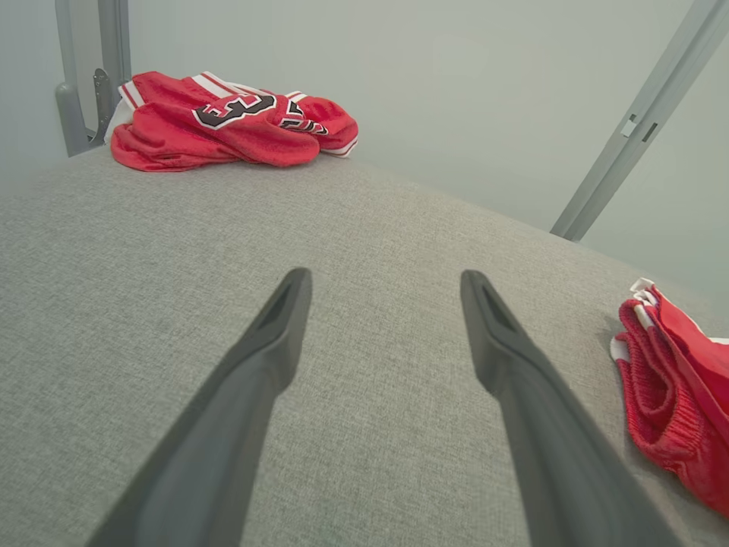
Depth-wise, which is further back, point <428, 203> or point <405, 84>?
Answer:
point <405, 84>
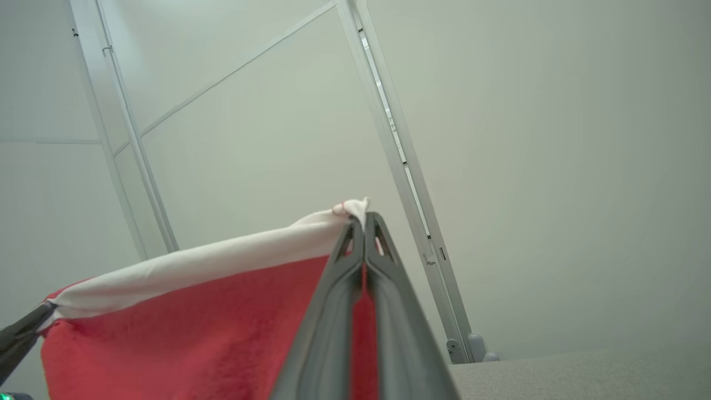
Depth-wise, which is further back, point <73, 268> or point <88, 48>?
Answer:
point <88, 48>
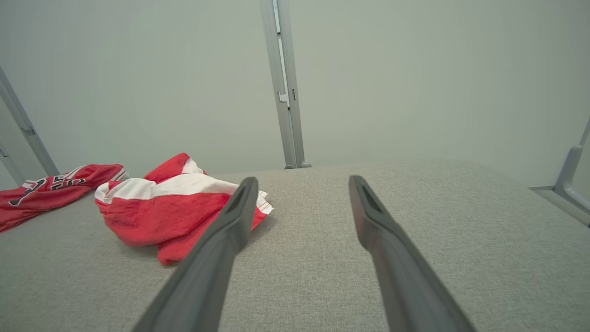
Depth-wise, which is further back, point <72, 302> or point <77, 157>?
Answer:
point <77, 157>
